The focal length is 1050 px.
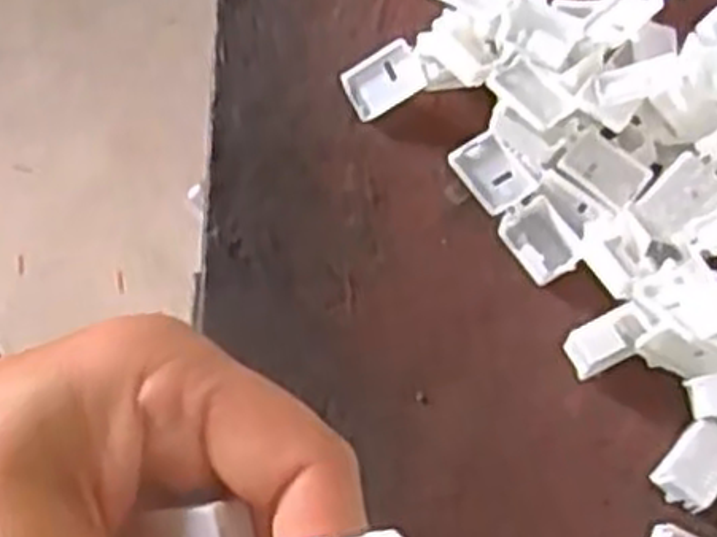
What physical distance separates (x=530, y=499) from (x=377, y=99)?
148 millimetres

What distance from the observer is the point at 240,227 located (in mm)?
361

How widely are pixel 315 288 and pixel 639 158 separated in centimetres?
11.9

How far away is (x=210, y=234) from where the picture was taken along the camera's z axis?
362 mm

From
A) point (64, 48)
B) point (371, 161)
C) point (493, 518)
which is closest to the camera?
point (493, 518)

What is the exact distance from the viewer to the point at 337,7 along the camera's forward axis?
398 mm

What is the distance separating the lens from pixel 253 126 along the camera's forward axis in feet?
1.239

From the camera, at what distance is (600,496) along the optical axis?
13.57 inches

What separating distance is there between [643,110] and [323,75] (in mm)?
114

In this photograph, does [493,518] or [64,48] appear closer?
[493,518]

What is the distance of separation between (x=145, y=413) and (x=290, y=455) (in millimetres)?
29

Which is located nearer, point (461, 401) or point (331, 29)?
point (461, 401)

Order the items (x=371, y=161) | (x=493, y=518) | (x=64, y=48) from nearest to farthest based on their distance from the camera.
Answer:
1. (x=493, y=518)
2. (x=371, y=161)
3. (x=64, y=48)

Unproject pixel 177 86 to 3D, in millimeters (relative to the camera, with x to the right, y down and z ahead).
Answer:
(-212, -213, 1210)

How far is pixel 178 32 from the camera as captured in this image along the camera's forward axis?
3.962ft

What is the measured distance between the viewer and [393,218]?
1.208ft

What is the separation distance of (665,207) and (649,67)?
50 millimetres

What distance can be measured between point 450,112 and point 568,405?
10.9 centimetres

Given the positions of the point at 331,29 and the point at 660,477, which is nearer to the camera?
the point at 660,477

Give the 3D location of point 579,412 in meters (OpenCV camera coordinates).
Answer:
(0.072, 0.047, 0.353)

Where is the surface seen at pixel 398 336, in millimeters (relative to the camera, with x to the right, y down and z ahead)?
(13, 23, 355)

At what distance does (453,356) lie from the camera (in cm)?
35.6

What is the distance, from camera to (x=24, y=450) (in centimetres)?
19.8
